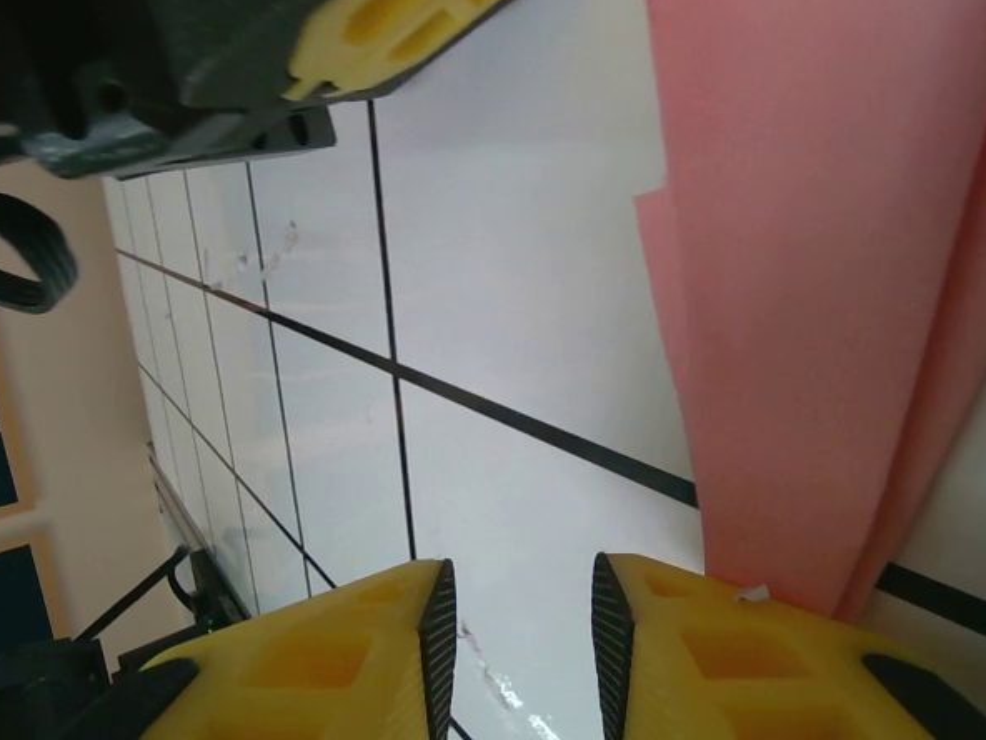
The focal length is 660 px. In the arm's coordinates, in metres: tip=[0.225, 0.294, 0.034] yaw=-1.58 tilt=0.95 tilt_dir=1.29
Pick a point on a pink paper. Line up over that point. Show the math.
Pink paper: at (828, 72)
Where the gripper would land: (641, 536)
Gap right in the picture: about 0.026 m
Gap up in the picture: about 0.066 m
Picture right, in the arm's axes = (cos(yaw), sin(yaw)) = (cos(-1.58), sin(-1.58)) = (-0.009, -1.000)
Picture up, in the arm's axes = (-sin(yaw), cos(yaw)) = (1.000, -0.009)
Move = gap right * picture right + gap up * picture up = 0.026 * (-0.009, -1.000) + 0.066 * (1.000, -0.009) = (0.066, -0.027) m
Target = tip + move = (0.225, 0.294) + (0.066, -0.027) = (0.291, 0.267) m
Length of the move = sqrt(0.066^2 + (-0.027)^2) = 0.071 m
Lined up to begin with (within 0.02 m)? 0.071 >= 0.02, so no
